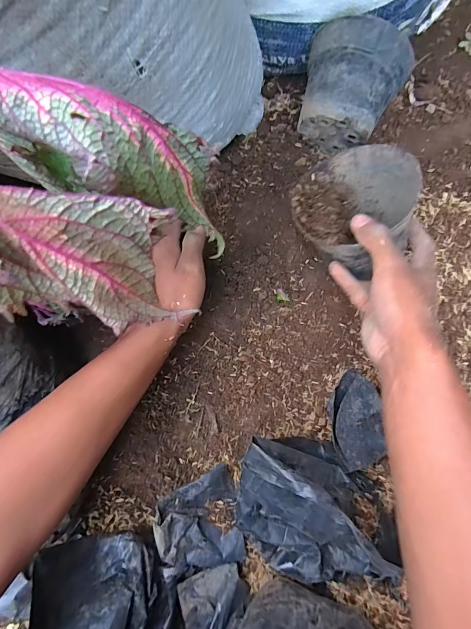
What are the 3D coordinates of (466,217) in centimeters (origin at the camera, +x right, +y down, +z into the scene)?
(31.2, -13.1, 46.3)

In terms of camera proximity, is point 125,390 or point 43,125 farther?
point 125,390

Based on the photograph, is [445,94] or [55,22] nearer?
[55,22]

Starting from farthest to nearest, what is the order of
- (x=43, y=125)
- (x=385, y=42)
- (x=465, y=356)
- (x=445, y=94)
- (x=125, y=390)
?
(x=445, y=94)
(x=465, y=356)
(x=385, y=42)
(x=125, y=390)
(x=43, y=125)

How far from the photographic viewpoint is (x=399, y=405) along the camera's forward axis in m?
0.265

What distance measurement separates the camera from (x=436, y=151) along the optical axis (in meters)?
0.495

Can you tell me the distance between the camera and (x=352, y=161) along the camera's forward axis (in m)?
0.398

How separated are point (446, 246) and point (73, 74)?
456mm

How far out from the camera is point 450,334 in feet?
1.425

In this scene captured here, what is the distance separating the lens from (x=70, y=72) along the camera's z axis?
20.8 centimetres

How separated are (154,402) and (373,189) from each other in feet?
1.202

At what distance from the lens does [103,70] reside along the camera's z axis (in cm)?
22.1

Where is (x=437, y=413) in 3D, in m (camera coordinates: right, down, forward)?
(0.144, 0.070, 0.244)

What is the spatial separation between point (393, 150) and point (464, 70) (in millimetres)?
285

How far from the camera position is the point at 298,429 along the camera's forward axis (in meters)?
0.406

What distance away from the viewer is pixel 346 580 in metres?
0.372

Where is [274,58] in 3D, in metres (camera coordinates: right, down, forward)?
(0.053, -0.345, 0.463)

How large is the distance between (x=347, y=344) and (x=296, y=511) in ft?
0.660

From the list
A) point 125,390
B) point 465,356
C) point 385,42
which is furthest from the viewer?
point 465,356

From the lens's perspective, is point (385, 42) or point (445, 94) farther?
point (445, 94)

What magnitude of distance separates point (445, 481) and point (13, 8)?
357mm

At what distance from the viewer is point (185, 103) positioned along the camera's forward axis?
299 mm

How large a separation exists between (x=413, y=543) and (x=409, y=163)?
33.3cm
